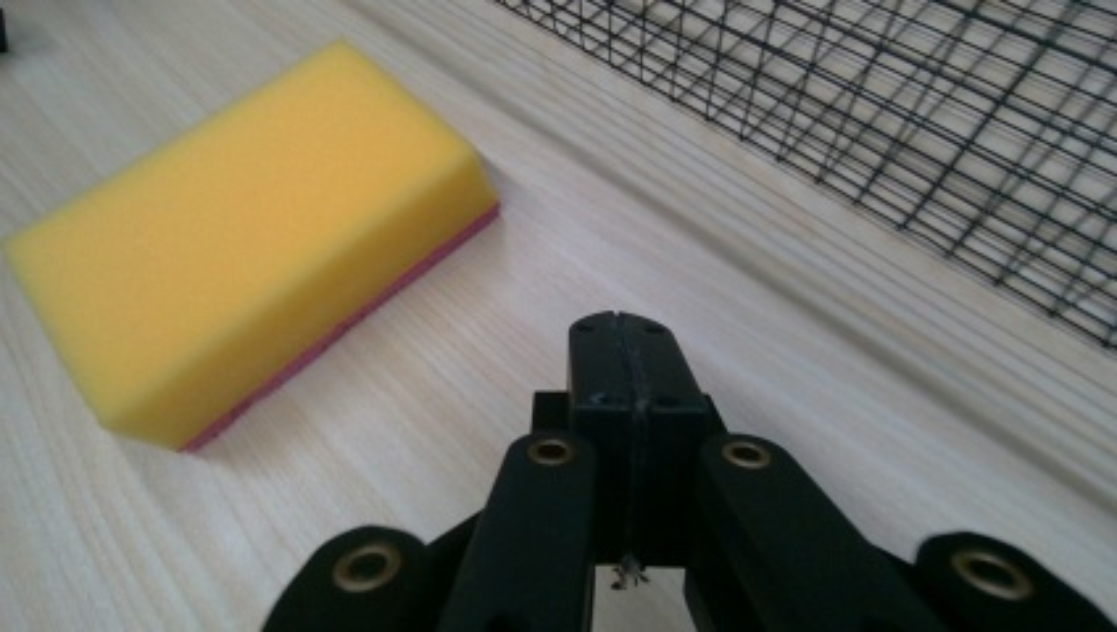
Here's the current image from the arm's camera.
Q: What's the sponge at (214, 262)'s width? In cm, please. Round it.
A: 7cm
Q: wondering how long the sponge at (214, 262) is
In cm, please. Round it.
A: 11cm
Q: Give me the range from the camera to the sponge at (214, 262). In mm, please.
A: 140mm
